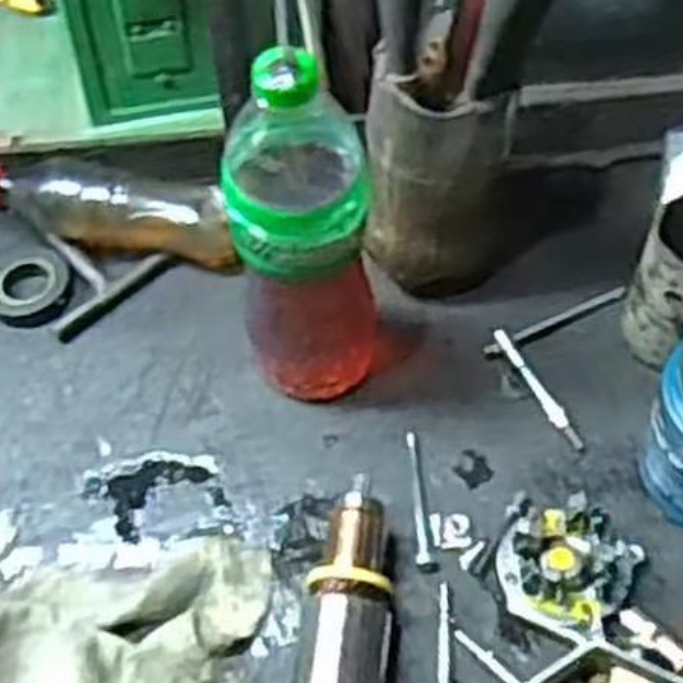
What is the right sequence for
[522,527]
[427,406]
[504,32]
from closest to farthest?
[504,32] → [522,527] → [427,406]

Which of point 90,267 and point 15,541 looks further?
point 90,267

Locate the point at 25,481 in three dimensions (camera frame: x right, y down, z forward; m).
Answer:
(-0.200, 0.088, 0.734)

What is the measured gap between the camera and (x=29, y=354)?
781mm

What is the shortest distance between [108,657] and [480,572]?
21.5cm

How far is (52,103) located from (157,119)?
4.96 inches

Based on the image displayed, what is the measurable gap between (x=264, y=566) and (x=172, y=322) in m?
0.189

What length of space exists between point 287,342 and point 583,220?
0.265 metres

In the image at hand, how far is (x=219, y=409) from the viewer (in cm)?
75.6

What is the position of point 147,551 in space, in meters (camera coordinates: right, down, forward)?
(-0.117, 0.125, 0.705)

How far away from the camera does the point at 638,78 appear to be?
896mm

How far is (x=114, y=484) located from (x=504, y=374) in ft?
0.846

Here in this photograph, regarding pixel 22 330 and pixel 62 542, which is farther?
pixel 22 330

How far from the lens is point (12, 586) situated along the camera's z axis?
67.9 centimetres

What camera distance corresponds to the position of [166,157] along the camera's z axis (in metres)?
0.832

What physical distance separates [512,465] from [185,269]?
26.1cm

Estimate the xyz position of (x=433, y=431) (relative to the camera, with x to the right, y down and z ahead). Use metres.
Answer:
(0.057, 0.056, 0.737)

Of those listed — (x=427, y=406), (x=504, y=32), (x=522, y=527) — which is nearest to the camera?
(x=504, y=32)

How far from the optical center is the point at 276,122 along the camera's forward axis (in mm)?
563

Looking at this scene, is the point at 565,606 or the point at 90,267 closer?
the point at 565,606

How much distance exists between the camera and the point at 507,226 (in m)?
0.794

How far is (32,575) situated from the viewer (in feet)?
2.256

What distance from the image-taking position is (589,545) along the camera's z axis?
0.672m
